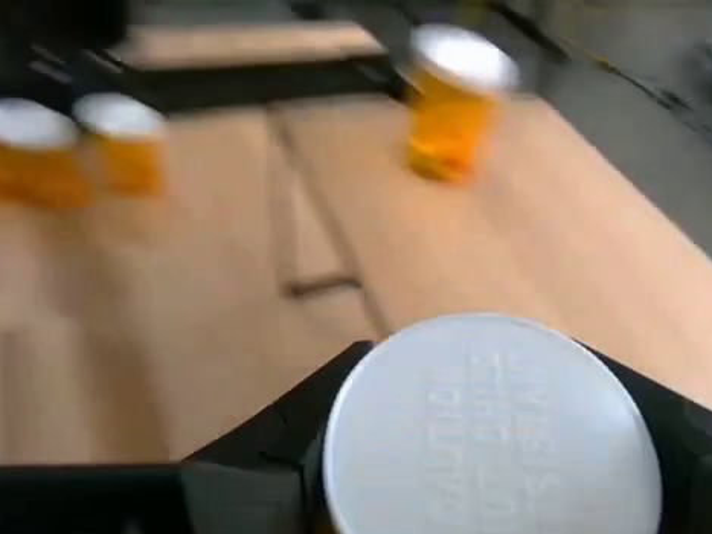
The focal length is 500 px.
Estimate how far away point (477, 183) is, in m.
0.278
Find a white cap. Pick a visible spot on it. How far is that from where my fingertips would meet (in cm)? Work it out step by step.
Where the fingertips would meet: pixel (470, 358), depth ≈ 10.9 cm
White cap: pixel (490, 447), depth ≈ 6.5 cm
Forward = object depth - fingertip depth = 6.5 - 10.9 = -4.4 cm
Right of the fingertips ≈ -0.2 cm
Down from the fingertips ≈ 0.4 cm
Total distance = √(forward² + right² + down²) = √((-4.4)² + (-0.2)² + 0.4²) = 4.4 cm
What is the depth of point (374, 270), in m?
0.220
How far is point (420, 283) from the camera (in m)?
0.221
